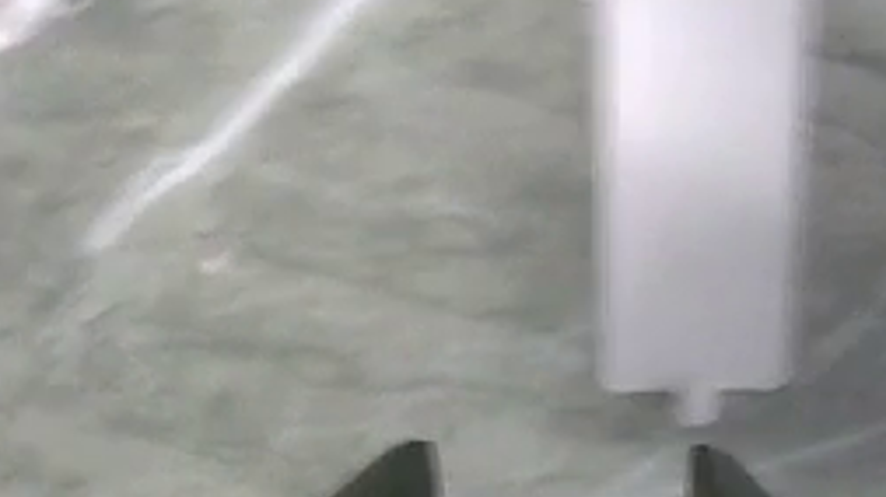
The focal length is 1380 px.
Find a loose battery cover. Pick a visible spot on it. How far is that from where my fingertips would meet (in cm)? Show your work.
Where the fingertips would meet: at (554, 477), depth: about 14.9 cm
Loose battery cover: at (702, 159), depth: about 17.0 cm
Ahead = object depth - fingertip depth = 17.0 - 14.9 = 2.1 cm
Right of the fingertips: about 1.7 cm
Down from the fingertips: about -3.7 cm
Total distance = sqrt(ahead^2 + right^2 + down^2) = sqrt(2.1^2 + 1.7^2 + (-3.7)^2) = 4.6 cm
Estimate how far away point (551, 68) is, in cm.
16.4
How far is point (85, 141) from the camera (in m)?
0.168
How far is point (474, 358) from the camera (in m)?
0.184
